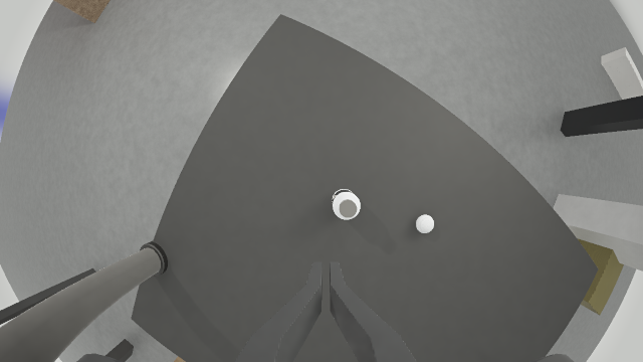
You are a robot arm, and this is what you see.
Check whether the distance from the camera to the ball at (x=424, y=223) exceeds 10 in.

Yes.

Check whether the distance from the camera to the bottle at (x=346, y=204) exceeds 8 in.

Yes.

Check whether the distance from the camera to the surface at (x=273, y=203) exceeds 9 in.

Yes.

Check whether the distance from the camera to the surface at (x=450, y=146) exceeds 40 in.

No.

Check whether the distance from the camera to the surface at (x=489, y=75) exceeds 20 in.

Yes.

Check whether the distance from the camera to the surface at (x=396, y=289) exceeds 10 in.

Yes.

